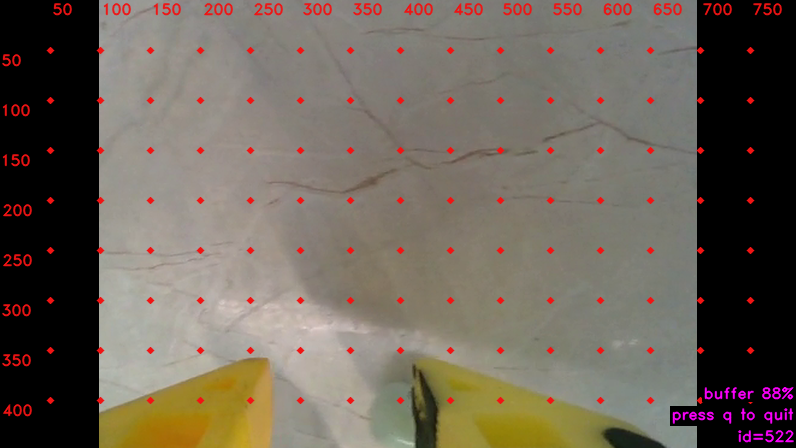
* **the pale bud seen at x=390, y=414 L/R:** right
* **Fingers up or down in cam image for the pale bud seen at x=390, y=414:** down
